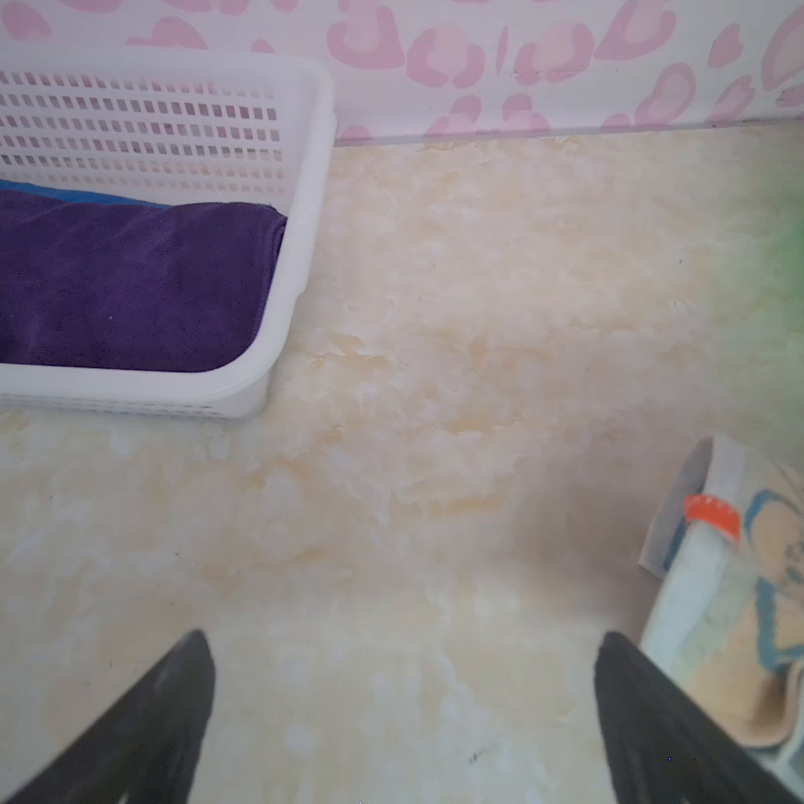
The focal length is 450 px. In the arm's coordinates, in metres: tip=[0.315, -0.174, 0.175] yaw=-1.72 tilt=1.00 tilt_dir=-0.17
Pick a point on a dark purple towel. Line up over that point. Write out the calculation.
Dark purple towel: pixel (72, 291)
Where the gripper would land: (387, 675)
Offset right in the image ≈ -0.214 m
Offset up in the image ≈ 0.214 m
Image right, in the arm's axes = (cos(yaw), sin(yaw)) = (cos(-1.72), sin(-1.72)) = (-0.149, -0.989)
Image up, in the arm's axes = (-sin(yaw), cos(yaw)) = (0.989, -0.149)
Move = offset right * image right + offset up * image up = -0.214 * (-0.149, -0.989) + 0.214 * (0.989, -0.149) = (0.244, 0.180) m
Target = tip + move = (0.315, -0.174) + (0.244, 0.180) = (0.559, 0.006) m
Distance to move = sqrt(0.244^2 + 0.180^2) = 0.303 m
Lined up before the move (within 0.02 m)? 0.303 >= 0.02, so no
